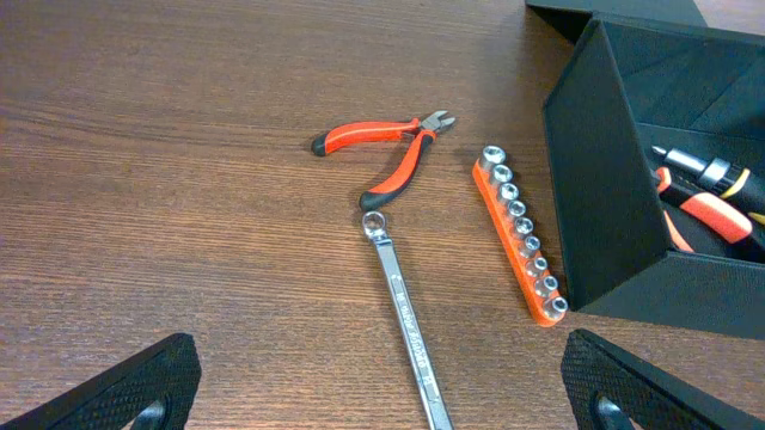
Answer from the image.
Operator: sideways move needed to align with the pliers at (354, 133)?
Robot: left: 0.8 inches
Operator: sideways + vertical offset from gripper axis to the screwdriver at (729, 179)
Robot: right: 9.7 inches and down: 1.0 inches
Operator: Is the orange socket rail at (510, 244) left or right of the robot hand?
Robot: right
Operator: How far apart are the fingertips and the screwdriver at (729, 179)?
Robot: 12.1 inches
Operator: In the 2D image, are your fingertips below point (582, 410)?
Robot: no
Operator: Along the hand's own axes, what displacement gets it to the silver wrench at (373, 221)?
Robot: left: 0.2 inches, down: 1.6 inches and forward: 5.9 inches
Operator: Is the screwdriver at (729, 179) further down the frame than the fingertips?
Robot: no
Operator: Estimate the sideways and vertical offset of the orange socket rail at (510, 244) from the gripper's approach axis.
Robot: right: 3.1 inches and down: 2.0 inches
